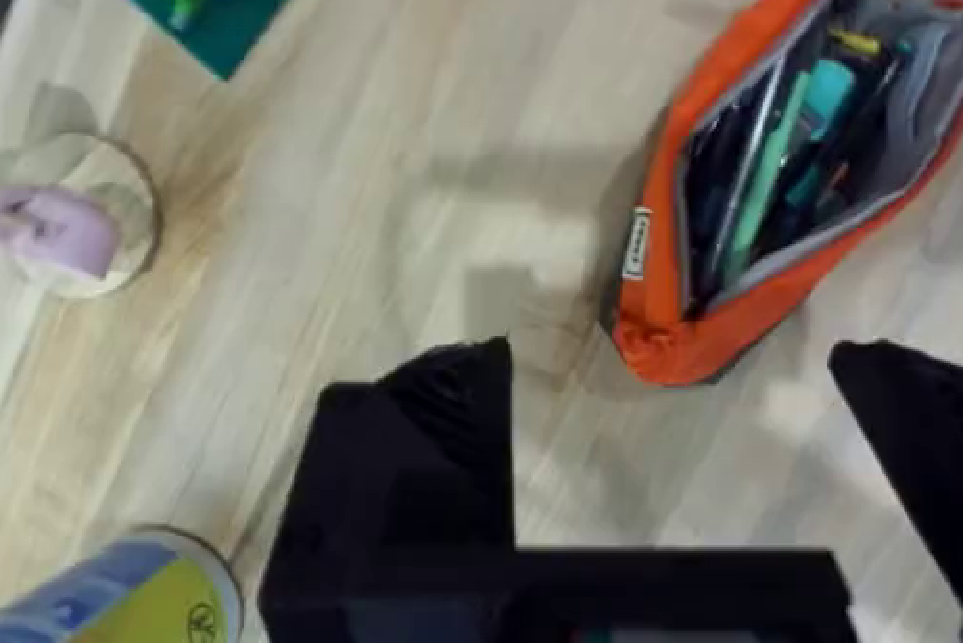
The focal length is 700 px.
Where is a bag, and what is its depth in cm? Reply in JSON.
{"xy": [697, 304], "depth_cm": 34.2}
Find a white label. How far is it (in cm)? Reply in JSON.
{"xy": [637, 248], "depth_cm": 36.2}
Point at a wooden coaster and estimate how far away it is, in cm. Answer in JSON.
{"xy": [79, 164], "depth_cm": 42.5}
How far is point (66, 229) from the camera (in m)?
0.354
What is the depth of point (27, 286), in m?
0.445
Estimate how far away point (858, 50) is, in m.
0.362
